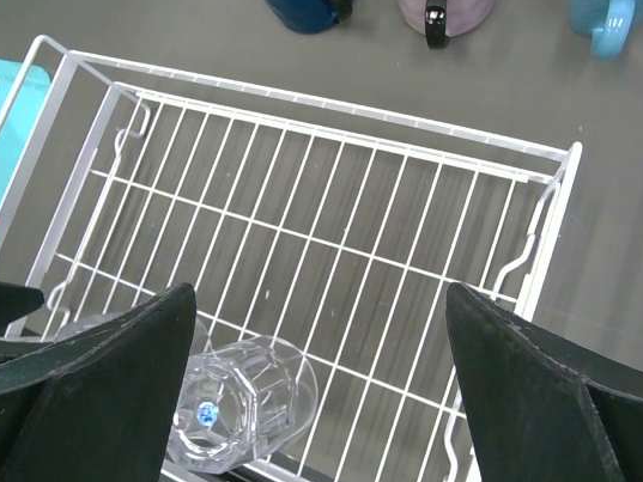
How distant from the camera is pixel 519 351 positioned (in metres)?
0.093

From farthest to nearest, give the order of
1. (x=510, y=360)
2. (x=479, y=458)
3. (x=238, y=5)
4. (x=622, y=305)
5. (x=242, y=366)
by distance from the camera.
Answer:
(x=238, y=5)
(x=622, y=305)
(x=242, y=366)
(x=479, y=458)
(x=510, y=360)

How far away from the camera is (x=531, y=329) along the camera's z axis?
10.3 centimetres

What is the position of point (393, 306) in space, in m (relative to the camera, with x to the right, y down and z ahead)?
(0.058, 0.053, 0.380)

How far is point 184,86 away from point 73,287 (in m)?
0.234

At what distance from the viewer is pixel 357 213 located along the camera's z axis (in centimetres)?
40.4

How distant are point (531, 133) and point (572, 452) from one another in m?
0.349

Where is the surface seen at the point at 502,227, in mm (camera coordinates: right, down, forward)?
(143, -11, 367)

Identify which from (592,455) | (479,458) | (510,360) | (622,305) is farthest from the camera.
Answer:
(622,305)

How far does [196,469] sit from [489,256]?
0.251m

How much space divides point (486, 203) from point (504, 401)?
29.5 centimetres

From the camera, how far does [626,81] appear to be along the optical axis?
358mm

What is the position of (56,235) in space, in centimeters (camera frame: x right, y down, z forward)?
(-25.1, -0.6, 44.7)

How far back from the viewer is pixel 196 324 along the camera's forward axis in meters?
0.436

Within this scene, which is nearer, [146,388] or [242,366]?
[146,388]

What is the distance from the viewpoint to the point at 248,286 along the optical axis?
422mm

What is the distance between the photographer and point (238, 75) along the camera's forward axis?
1.525 ft

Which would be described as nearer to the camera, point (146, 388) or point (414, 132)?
point (146, 388)

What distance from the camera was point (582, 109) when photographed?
1.195 feet

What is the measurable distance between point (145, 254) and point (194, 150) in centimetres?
11.2

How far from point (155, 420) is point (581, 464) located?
92 millimetres

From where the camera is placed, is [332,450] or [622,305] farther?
[332,450]

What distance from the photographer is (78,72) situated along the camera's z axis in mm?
529
